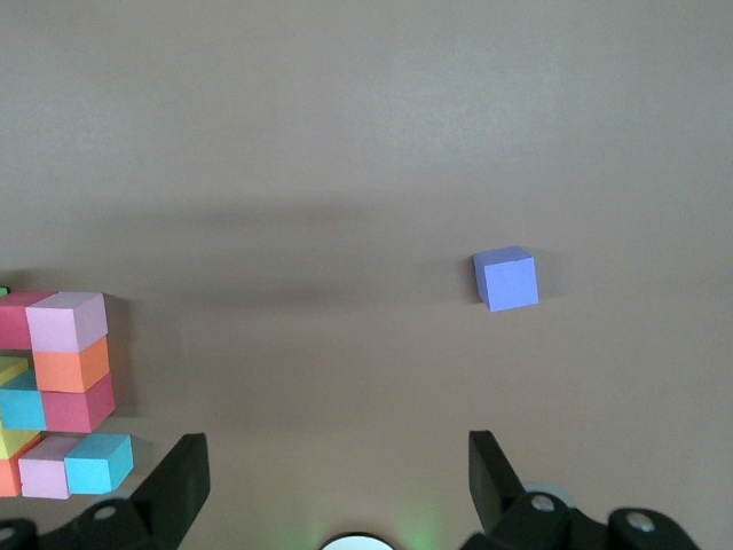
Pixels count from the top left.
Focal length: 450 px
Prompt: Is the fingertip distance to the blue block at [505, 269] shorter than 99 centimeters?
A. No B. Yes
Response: B.

